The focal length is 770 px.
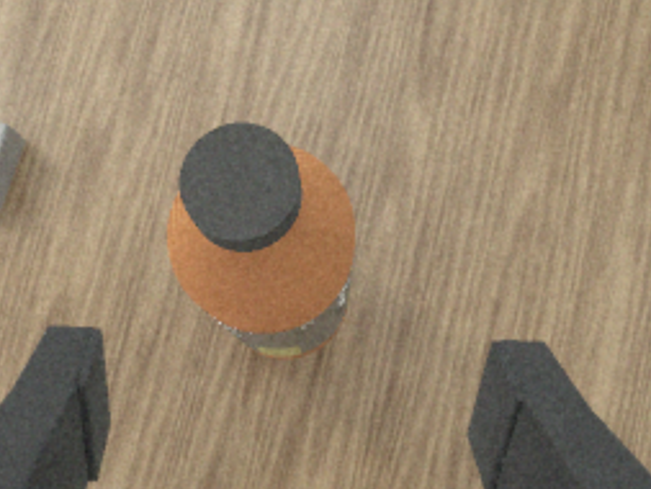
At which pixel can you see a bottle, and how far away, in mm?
(248,214), 190 mm

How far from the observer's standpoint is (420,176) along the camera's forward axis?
375 mm

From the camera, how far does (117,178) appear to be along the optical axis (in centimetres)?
37.8

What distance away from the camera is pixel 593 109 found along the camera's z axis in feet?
1.251

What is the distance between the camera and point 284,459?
0.346 meters

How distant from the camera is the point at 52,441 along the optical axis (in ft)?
0.366

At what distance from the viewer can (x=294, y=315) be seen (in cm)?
23.6

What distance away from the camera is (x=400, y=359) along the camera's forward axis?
0.356 meters

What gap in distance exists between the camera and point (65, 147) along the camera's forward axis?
38.2 cm
